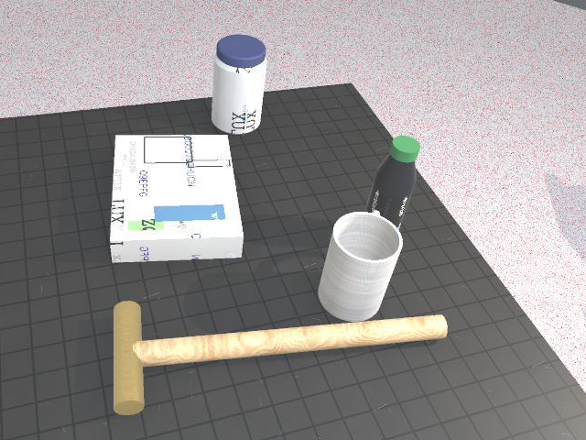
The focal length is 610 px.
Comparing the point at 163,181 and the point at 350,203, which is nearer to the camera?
the point at 163,181

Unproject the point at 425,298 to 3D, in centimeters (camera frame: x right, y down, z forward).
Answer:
(14.9, 8.8, 69.0)

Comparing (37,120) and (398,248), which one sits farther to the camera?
(37,120)

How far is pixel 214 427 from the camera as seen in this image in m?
0.547

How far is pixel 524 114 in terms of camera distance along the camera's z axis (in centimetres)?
219.8

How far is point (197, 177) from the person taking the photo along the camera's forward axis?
2.399 ft

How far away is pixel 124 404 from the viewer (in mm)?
529

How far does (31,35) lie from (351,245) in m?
1.955

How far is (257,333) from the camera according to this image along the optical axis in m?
0.596

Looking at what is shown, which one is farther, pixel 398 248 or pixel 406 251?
pixel 406 251

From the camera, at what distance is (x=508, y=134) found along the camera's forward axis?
2.093 meters

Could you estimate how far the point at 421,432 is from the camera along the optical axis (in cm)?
57.3

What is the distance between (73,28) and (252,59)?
173.5cm

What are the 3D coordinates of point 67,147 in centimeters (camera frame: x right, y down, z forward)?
(-30.2, -9.8, 79.7)

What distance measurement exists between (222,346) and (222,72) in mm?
382

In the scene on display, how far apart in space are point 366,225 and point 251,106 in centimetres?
28.0

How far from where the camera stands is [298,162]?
2.740 ft
